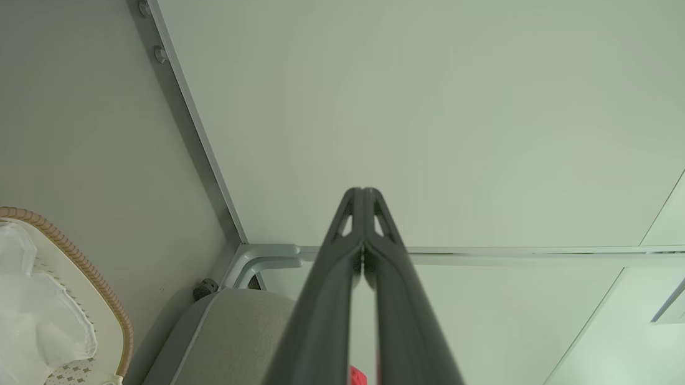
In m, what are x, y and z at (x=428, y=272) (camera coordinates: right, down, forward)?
(0.261, 0.241, 0.917)

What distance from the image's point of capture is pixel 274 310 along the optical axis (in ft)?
2.335

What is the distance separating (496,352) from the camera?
1.125m

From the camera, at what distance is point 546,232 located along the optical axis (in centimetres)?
77.2

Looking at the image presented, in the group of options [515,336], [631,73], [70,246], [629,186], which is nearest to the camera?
[70,246]

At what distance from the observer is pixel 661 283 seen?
78.7 cm

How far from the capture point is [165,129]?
688 mm

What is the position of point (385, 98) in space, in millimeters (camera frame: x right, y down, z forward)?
(89, -195, 616)

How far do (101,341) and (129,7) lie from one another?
601 millimetres

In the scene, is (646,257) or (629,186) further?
(646,257)

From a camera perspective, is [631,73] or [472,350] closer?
[631,73]

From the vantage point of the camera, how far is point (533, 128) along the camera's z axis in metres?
0.606

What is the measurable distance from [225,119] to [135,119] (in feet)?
0.561

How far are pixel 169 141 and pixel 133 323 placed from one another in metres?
0.389

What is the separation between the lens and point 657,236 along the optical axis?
2.337ft

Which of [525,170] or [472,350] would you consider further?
[472,350]

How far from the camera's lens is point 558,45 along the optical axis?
1.662ft

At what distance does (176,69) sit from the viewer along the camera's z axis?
0.626m

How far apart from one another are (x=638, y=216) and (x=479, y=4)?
26.10 inches

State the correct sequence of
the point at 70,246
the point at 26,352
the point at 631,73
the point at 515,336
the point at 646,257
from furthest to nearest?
the point at 515,336
the point at 646,257
the point at 631,73
the point at 26,352
the point at 70,246

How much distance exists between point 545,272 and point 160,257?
1.004m

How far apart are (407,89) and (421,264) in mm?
528

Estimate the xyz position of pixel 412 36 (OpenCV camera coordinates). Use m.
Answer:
(0.130, -0.288, 0.539)
